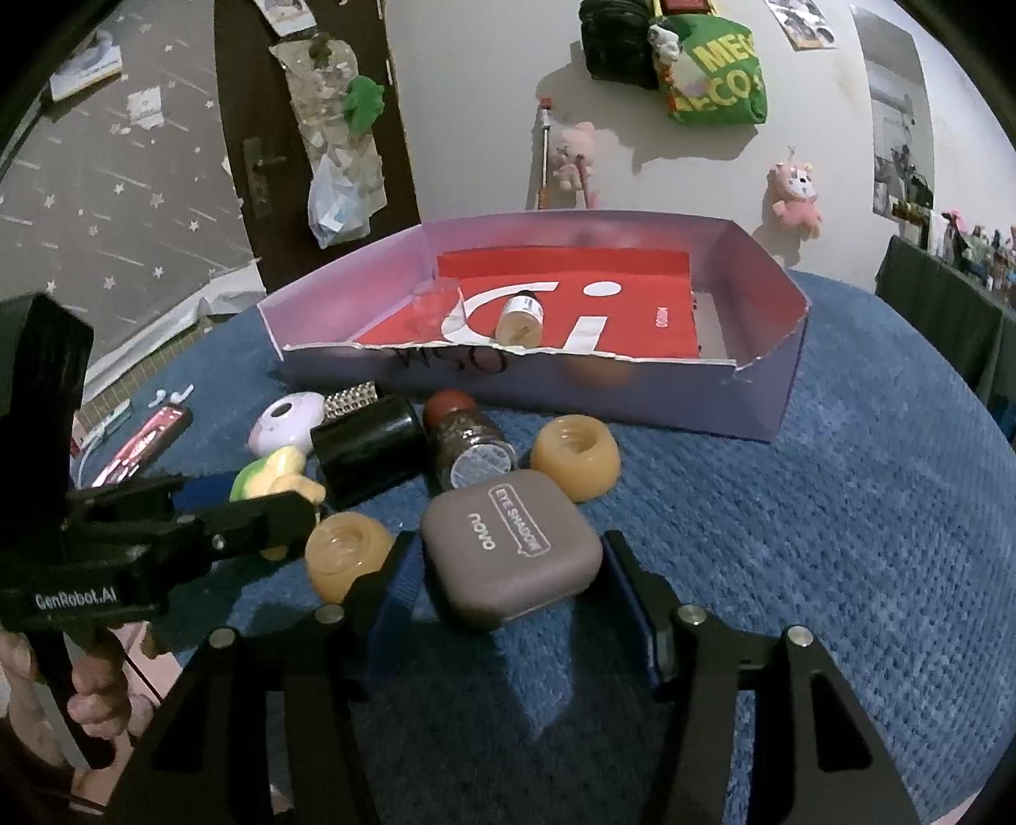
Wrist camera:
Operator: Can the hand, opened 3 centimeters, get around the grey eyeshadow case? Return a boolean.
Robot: false
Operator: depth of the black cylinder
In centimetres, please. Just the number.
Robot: 14.6
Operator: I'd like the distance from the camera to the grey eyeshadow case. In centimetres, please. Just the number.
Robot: 10.5
